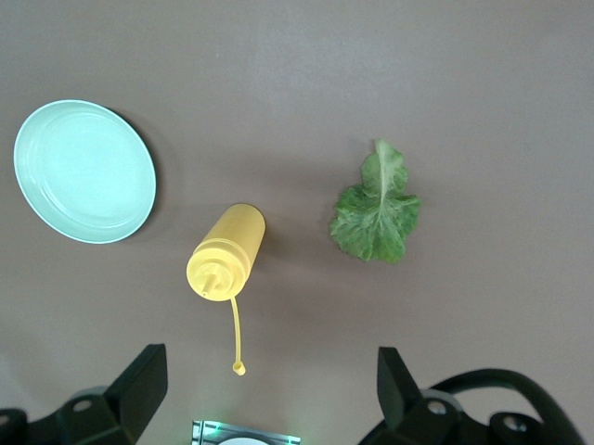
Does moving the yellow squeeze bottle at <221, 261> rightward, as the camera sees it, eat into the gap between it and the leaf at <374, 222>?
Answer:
yes
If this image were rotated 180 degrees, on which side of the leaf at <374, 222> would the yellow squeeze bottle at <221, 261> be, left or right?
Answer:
right
